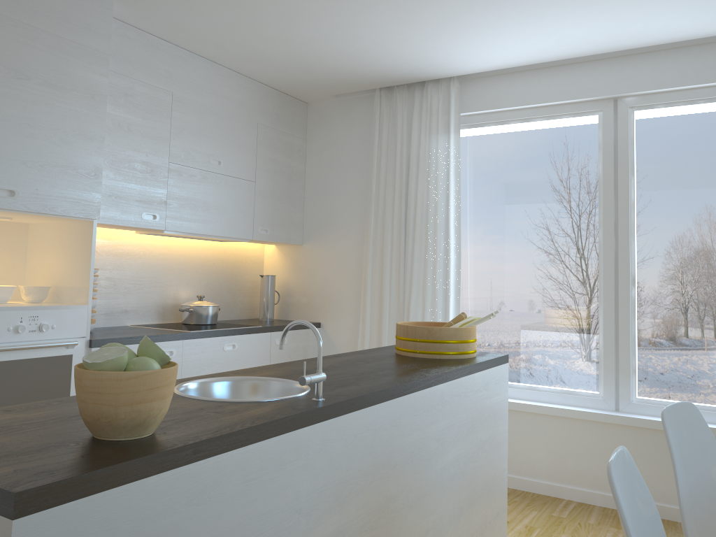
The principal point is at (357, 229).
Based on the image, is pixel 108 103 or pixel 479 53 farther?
pixel 479 53

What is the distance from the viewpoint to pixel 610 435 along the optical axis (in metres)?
3.65

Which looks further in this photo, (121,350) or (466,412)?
(466,412)

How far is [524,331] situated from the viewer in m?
4.06

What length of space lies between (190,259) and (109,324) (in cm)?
78

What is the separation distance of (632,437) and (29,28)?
383cm

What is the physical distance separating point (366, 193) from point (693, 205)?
217 centimetres

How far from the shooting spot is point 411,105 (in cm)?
450

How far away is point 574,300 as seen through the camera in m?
3.91

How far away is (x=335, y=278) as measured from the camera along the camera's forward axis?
4740 millimetres

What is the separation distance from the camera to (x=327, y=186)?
4853 mm

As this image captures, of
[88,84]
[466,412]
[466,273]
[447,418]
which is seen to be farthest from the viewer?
[466,273]

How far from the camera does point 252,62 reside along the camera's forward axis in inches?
162

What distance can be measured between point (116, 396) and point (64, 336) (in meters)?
2.01

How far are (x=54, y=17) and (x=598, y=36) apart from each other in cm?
287

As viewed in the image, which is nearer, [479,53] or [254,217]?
[479,53]

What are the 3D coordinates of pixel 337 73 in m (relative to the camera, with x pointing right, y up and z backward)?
(-0.14, 1.08, -4.28)

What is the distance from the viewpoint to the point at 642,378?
3674mm

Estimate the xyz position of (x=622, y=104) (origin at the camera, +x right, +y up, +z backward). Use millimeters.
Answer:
(1638, 773, -3831)

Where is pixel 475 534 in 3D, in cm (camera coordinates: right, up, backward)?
(48, -126, -255)

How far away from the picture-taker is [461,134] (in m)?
4.40

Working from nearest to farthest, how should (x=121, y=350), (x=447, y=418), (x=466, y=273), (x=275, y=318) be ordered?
(x=121, y=350) → (x=447, y=418) → (x=466, y=273) → (x=275, y=318)

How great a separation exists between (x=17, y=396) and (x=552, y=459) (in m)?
2.99
